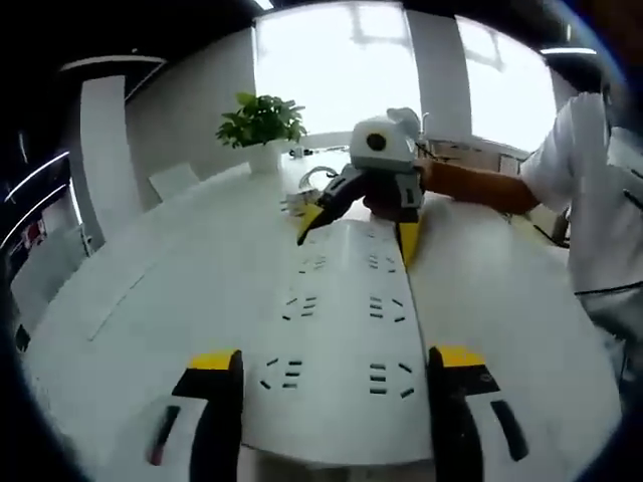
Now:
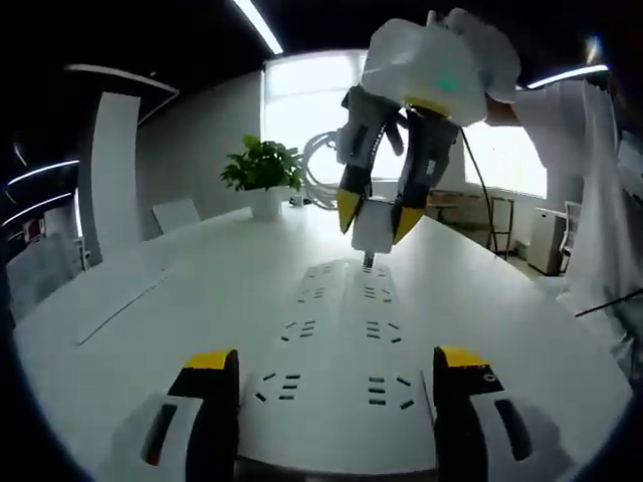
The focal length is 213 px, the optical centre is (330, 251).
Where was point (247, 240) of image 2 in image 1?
[246, 201]
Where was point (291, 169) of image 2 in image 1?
[290, 121]
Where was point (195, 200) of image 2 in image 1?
[192, 163]
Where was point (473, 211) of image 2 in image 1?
[479, 165]
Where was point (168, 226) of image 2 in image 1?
[166, 194]
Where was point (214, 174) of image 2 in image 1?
[209, 134]
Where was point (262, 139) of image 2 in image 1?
[257, 94]
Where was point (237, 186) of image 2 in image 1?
[234, 143]
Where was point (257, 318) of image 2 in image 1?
[258, 294]
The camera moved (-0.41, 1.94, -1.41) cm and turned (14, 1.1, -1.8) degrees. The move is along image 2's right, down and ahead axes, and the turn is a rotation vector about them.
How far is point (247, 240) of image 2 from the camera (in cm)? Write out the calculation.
Same point in image 1: (246, 201)
Lens distortion: too large to triangulate
Estimated depth ≈ 49.4 cm
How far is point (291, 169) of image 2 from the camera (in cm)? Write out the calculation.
Same point in image 1: (290, 121)
Lens distortion: too large to triangulate
Estimated depth ≈ 80.8 cm
